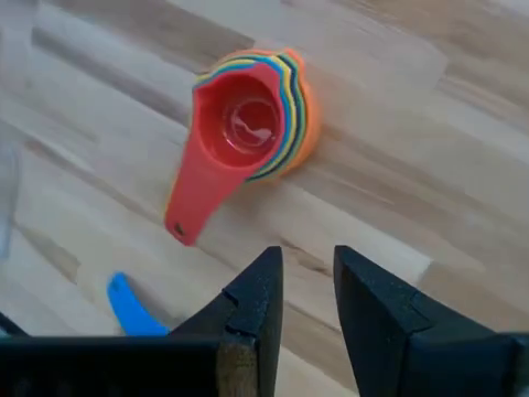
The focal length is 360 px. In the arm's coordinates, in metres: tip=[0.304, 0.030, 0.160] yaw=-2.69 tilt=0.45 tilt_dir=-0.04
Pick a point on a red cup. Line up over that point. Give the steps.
Red cup: at (238, 126)
Going straight down, the gripper lands at: (383, 193)
Offset right in the picture ≈ -0.089 m
Offset up in the picture ≈ 0.048 m
Picture right, in the arm's axes = (cos(yaw), sin(yaw)) = (cos(-2.69), sin(-2.69)) = (-0.900, -0.436)
Picture up, in the arm's axes = (-sin(yaw), cos(yaw)) = (0.436, -0.900)
Move = offset right × picture right + offset up × picture up = -0.089 × (-0.900, -0.436) + 0.048 × (0.436, -0.900) = (0.101, -0.004) m
New position = tip + move = (0.304, 0.030) + (0.101, -0.004) = (0.405, 0.026) m
Distance to move = √(0.101² + (-0.004)²) = 0.101 m
Lined up before the move (within 0.02 m)? 0.101 ≥ 0.02, so no
